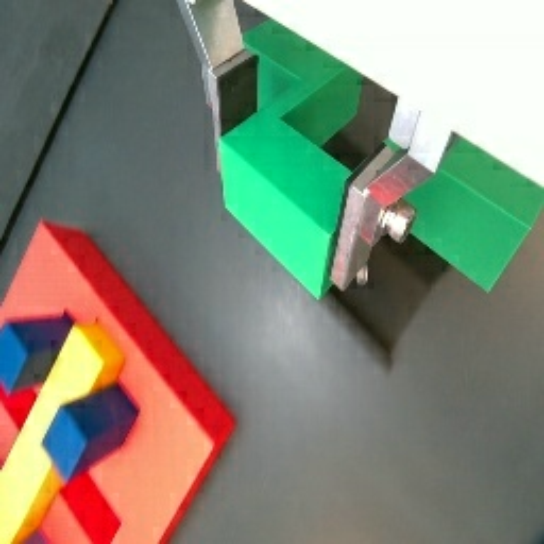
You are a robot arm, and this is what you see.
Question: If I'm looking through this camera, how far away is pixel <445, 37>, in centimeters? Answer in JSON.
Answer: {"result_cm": 6.0}

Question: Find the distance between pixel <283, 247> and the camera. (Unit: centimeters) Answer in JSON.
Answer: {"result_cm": 15.3}

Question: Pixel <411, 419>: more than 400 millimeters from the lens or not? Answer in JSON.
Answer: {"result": false}

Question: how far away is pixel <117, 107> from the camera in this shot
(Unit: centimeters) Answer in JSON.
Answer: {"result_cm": 36.1}

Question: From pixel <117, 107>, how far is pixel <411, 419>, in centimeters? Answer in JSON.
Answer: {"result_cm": 37.2}

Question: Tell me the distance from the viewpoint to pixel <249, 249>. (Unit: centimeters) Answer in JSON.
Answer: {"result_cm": 31.6}

